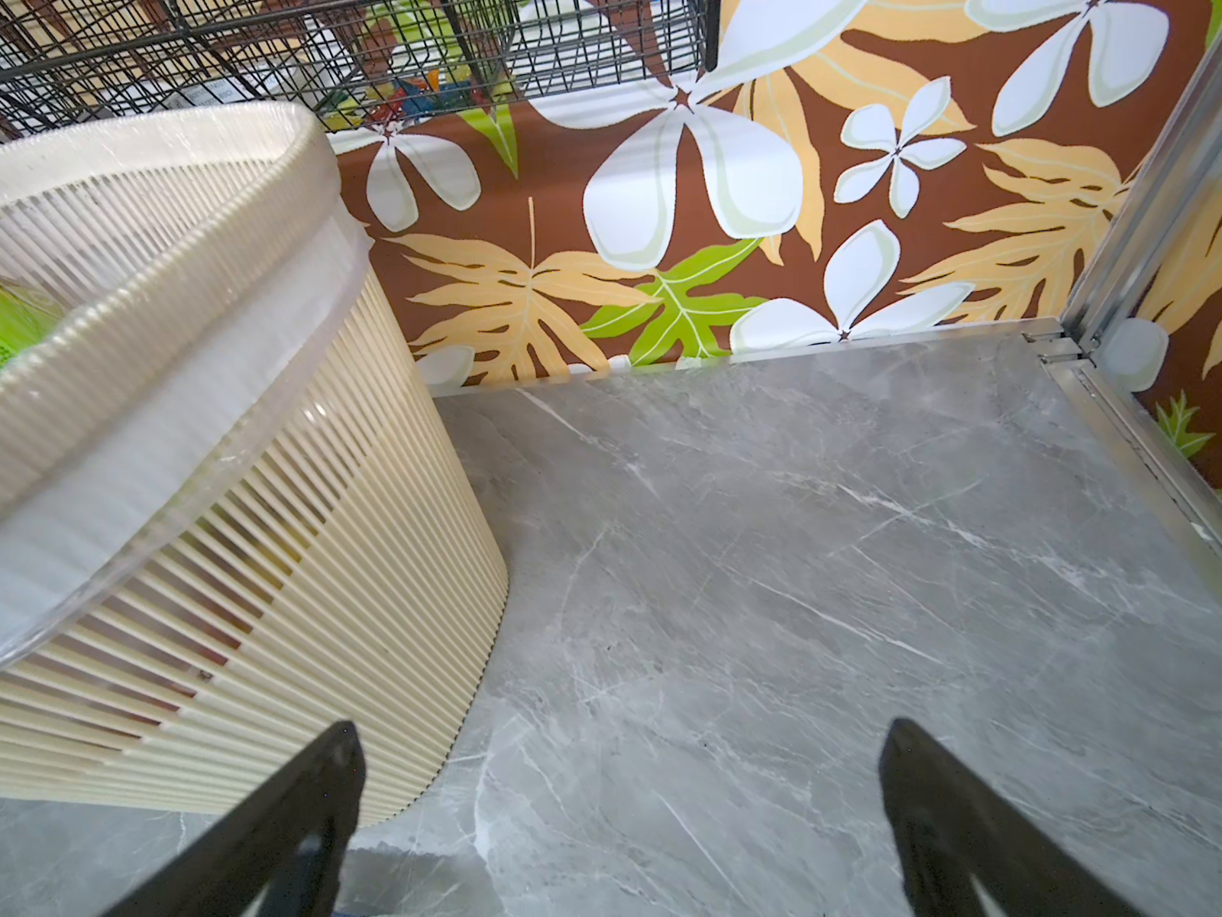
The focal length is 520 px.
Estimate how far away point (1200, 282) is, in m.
0.409
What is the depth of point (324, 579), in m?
0.209
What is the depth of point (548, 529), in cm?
43.1
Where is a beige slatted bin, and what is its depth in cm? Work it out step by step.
Location: (299, 600)
Edges: (195, 109), (195, 810)
Size in pixels = 810 - 109 = 701 px
True size ≈ 28.5 cm
Depth = focal length × true size / size in pixels = 520 × 28.5 / 701 = 21.1 cm
